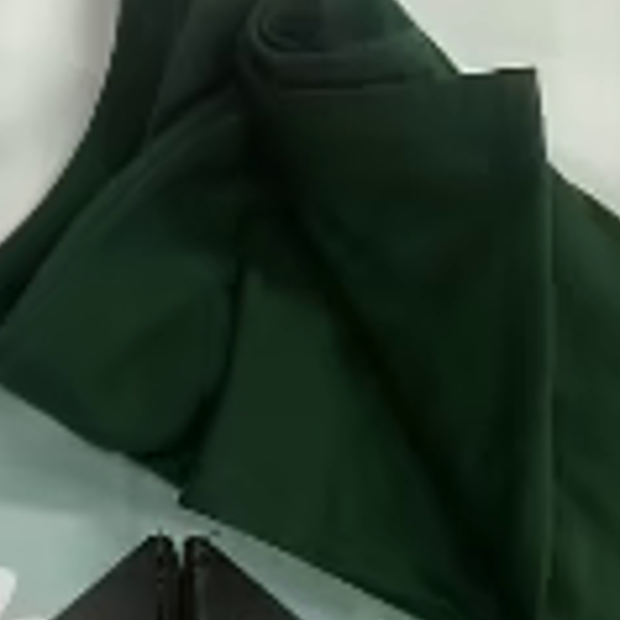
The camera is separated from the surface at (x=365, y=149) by 0.396 meters.
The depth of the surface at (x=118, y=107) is 0.405 meters.
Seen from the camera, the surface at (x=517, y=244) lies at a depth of 0.410 meters.
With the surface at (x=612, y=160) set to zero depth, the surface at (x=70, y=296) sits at -0.164 meters.
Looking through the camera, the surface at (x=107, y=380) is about 0.374 meters away.
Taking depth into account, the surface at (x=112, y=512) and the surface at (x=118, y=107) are 0.129 meters apart.
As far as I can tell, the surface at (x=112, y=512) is 0.393 meters from the camera.
